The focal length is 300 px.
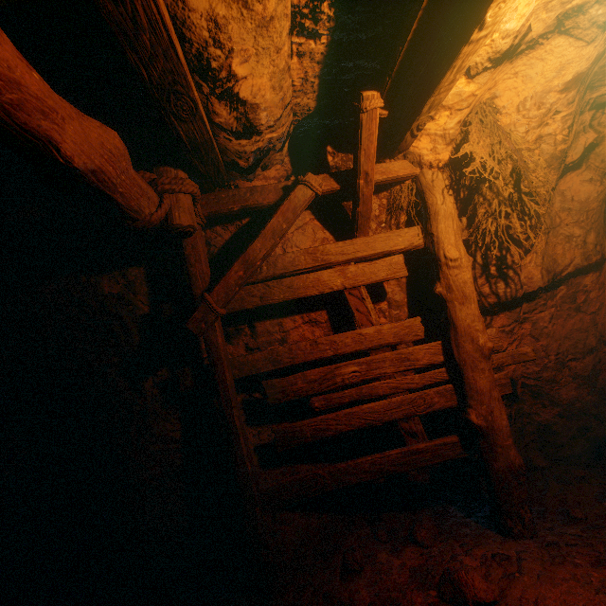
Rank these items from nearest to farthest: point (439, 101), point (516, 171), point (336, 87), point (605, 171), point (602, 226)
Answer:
point (439, 101) → point (336, 87) → point (516, 171) → point (605, 171) → point (602, 226)

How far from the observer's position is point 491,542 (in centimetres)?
299

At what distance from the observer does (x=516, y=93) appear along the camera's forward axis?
2912 mm

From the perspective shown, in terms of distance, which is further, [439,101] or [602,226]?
[602,226]

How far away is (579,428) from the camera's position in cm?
407

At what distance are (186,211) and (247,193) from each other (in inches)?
26.9

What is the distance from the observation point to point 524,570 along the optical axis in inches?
101

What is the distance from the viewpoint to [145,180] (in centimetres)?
254

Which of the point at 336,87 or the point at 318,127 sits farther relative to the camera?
the point at 318,127

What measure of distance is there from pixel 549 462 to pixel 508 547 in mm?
1641

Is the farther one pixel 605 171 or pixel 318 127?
pixel 605 171

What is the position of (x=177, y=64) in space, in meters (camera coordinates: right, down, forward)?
(-0.70, -1.33, 1.69)

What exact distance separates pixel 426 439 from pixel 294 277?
2291mm

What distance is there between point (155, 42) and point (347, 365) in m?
2.90

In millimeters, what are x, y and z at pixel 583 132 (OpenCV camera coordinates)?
(3201, -1949, 3455)

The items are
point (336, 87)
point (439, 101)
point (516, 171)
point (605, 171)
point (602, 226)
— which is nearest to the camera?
point (439, 101)

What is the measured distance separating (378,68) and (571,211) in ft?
10.3

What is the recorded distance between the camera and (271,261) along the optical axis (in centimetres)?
325

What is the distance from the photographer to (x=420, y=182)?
3242mm

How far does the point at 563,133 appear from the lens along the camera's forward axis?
310cm

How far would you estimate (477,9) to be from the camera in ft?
5.80

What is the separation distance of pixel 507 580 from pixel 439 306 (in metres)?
2.58

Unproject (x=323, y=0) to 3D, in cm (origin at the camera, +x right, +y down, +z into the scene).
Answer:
(13, -187, 187)
